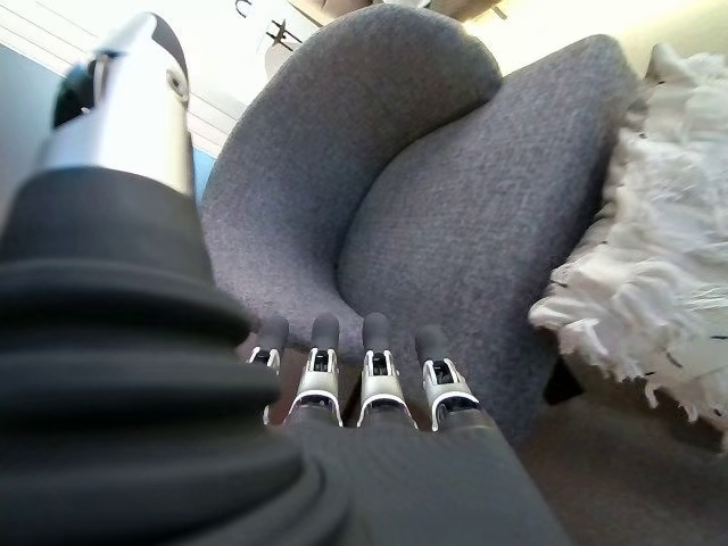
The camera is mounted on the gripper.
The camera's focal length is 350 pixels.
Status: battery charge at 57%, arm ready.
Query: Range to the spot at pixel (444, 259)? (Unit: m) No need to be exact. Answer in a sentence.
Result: Measured from the camera, the spot at pixel (444, 259) is 0.57 m away.
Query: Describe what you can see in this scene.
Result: A robot hand with dark fingertips and metallic finger joints is reaching towards a grey upholstered armchair. A shaggy white item with a fringed texture is on the right, and the background is brightly lit.
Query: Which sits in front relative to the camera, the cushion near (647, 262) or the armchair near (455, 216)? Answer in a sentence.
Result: Comparing how far the cushion near (647, 262) and the armchair near (455, 216) are from the camera, the nearer is the cushion.
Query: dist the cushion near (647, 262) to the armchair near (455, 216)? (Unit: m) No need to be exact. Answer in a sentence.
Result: Measured point to point, the cushion near (647, 262) and the armchair near (455, 216) are 0.26 m apart.
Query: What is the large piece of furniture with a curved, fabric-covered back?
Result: An armchair
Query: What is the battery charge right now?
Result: 57%
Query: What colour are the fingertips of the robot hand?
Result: Dark grey or black
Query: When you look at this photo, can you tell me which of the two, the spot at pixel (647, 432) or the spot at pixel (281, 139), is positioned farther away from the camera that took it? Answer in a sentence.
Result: From the camera's viewpoint, the farther of the spot at pixel (647, 432) and the spot at pixel (281, 139) is the spot at pixel (281, 139).
